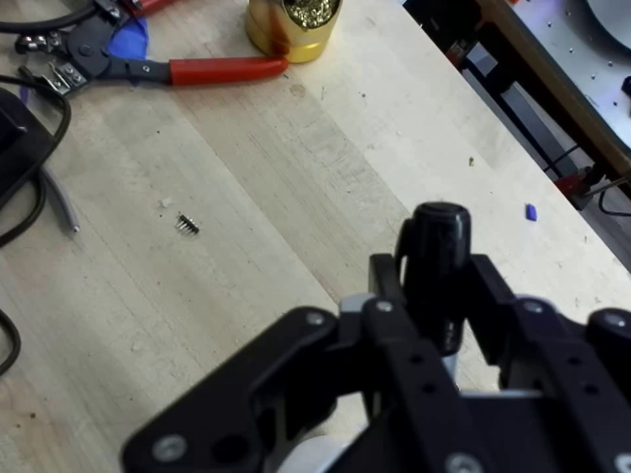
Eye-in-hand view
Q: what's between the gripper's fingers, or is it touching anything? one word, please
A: cylinder
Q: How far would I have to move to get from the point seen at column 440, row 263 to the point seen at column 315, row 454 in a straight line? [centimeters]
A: 18.2 cm
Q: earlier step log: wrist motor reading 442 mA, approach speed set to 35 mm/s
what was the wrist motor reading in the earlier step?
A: 442 mA
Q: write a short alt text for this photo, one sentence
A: a black gripper above a messy wooden workbench with tools and cables.
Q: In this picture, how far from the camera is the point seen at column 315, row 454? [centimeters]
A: 28.6 cm
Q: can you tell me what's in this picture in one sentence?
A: a black robot gripper hovers over a light wooden workbench with a red-handled hand tool, a gold pot of metal shavings, some black cables and a few tiny scattered bits.
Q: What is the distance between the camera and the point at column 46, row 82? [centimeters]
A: 30.9 cm
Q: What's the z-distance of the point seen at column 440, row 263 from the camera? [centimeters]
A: 15.6 cm
